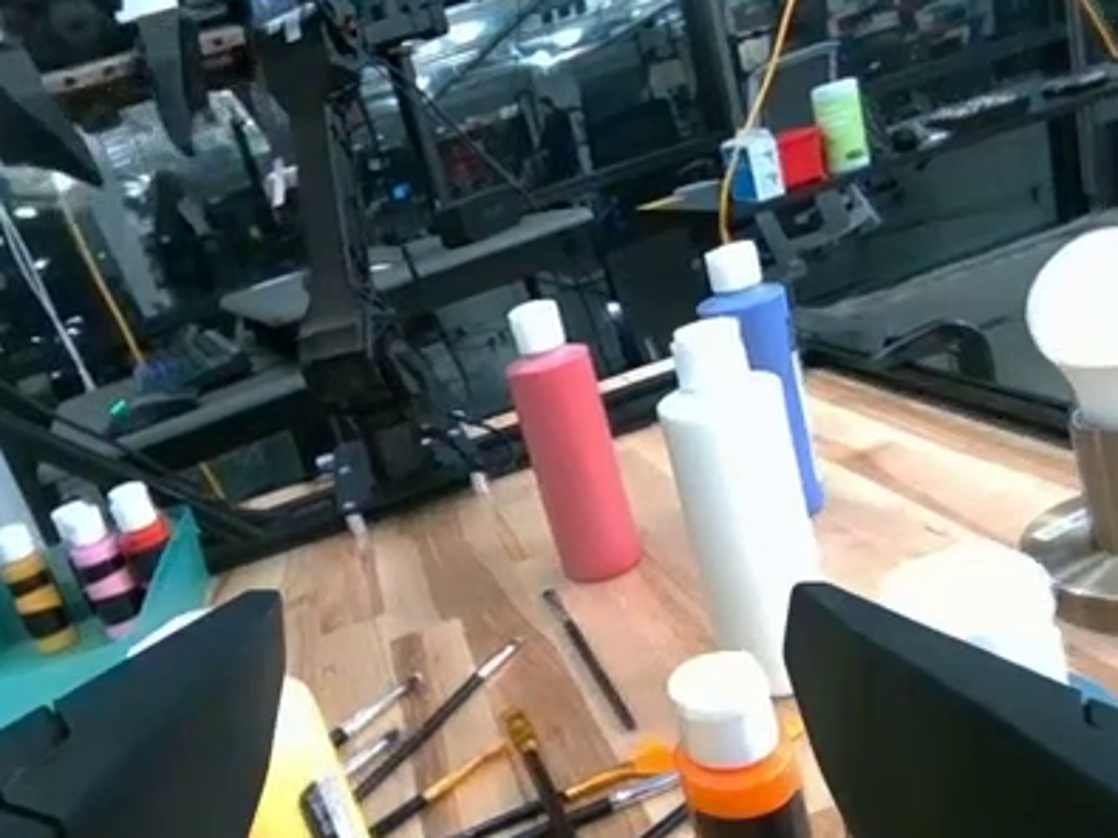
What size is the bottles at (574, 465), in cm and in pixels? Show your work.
Real size ~ 17.1 cm
Edges: (531, 300), (604, 579)
Size in pixels = sqrt((604 - 531)**2 + (579 - 300)**2) = 288 px
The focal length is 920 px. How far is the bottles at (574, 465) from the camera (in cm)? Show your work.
Depth = focal length * real size / size in pixels = 920 * 17.1 / 288 = 54.6 cm
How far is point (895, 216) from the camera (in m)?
3.544
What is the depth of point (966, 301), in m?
3.481
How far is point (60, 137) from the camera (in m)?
0.441
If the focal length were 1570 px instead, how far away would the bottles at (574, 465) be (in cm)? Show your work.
Depth = focal length * real size / size in pixels = 1570 * 17.1 / 288 = 93.2 cm
